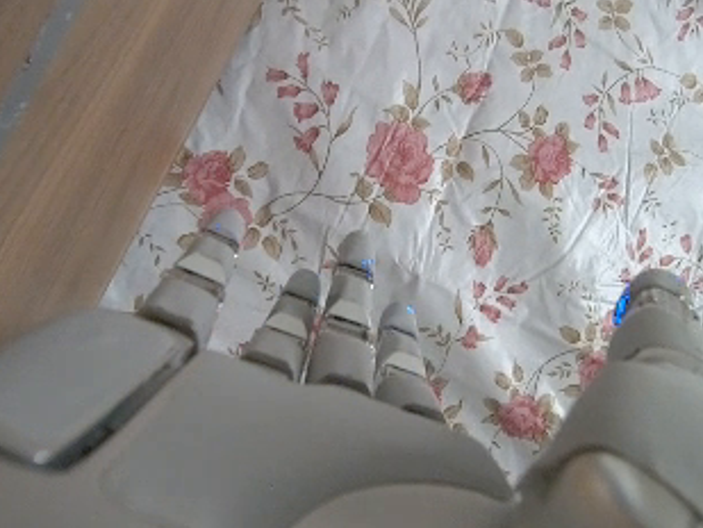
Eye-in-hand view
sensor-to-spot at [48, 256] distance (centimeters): 36.2
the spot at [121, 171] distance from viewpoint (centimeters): 40.8
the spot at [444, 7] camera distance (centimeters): 57.0
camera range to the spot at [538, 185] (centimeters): 57.8
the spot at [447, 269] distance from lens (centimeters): 56.8
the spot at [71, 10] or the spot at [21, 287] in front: spot at [71, 10]
